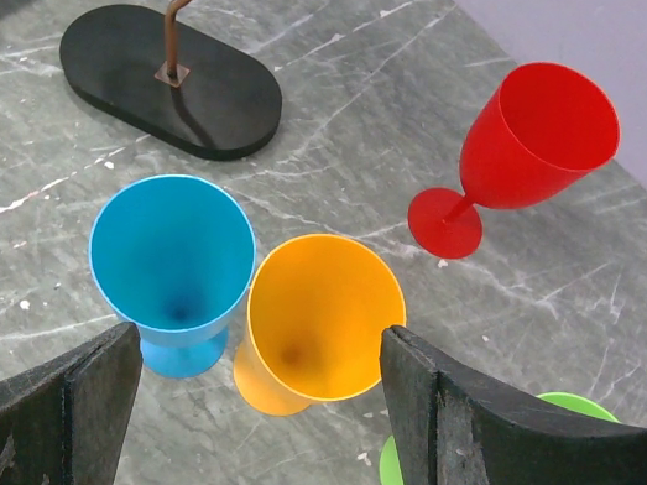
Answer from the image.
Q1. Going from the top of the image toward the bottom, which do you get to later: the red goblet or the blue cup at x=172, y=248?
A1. the blue cup

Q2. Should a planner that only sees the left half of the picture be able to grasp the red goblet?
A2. no

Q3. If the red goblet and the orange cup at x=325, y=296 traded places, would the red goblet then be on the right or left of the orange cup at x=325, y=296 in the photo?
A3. left

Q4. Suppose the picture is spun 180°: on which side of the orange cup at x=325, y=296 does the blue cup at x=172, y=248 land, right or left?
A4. right

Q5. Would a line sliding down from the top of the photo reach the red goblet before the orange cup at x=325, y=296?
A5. yes

